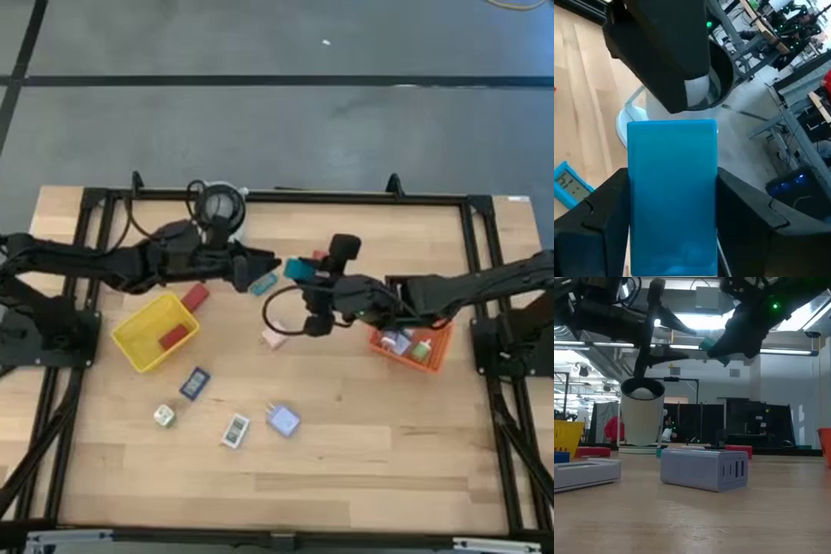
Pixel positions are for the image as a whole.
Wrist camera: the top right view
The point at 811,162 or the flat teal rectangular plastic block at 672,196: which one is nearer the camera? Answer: The flat teal rectangular plastic block at 672,196
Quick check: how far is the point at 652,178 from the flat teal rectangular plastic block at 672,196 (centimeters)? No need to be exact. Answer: 1 centimeter
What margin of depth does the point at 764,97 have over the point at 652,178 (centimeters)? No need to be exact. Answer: 452 centimeters
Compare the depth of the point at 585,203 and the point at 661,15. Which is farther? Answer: The point at 661,15
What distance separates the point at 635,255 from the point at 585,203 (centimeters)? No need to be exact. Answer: 3 centimeters
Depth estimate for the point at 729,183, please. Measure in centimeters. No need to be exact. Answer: 9 centimeters
